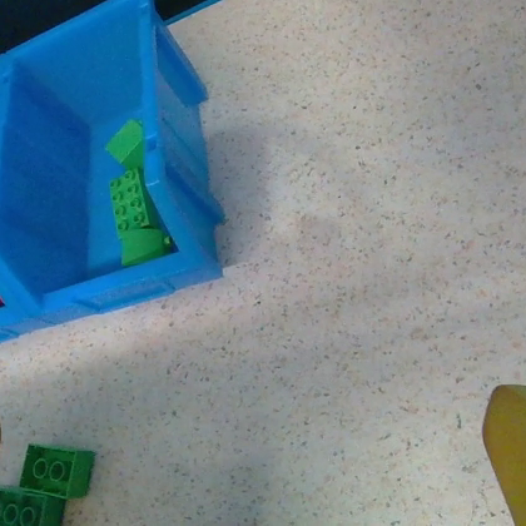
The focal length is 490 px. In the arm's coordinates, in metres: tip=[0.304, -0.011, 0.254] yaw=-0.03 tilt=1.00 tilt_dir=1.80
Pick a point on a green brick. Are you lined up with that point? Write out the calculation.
Green brick: at (56, 470)
Going straight down, the gripper lands at: (394, 463)
Gap right in the picture ≈ -0.240 m
Gap up in the picture ≈ 0.001 m
Picture right, in the arm's axes = (cos(yaw), sin(yaw)) = (cos(-0.03), sin(-0.03)) = (1.000, -0.030)
Picture up, in the arm's axes = (-sin(yaw), cos(yaw)) = (0.030, 1.000)
Move = gap right · picture right + gap up · picture up = -0.240 · (1.000, -0.030) + 0.001 · (0.030, 1.000) = (-0.240, 0.008) m
Goal = tip + move = (0.304, -0.011) + (-0.240, 0.008) = (0.064, -0.003) m
Distance to move = √((-0.240)² + 0.008²) = 0.240 m
Lined up (within 0.02 m)? 0.240 ≥ 0.02, so no
